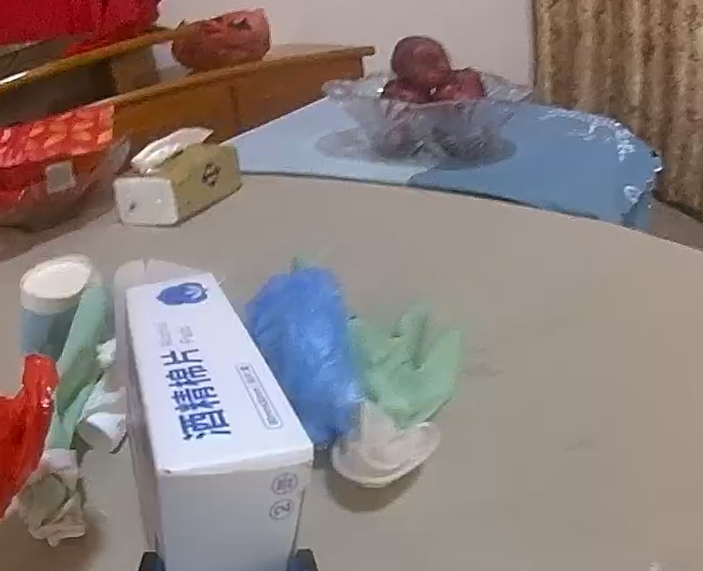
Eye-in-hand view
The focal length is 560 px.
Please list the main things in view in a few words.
White printed box, crumpled blue and green plastic, tissue box, paper cup, glass bowl, curtain

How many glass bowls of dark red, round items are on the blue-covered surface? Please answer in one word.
One

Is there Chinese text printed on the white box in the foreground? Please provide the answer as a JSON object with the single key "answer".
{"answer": "yes"}

Guess how far the spot @ column 408, row 357 is from the lens.
0.316 metres.

What is the direct line distance between the spot @ column 408, row 357 and the white wad @ column 384, row 449?
0.087 metres.

What's the distance to the white wad @ column 384, row 449 from the camera position?
0.237 metres.

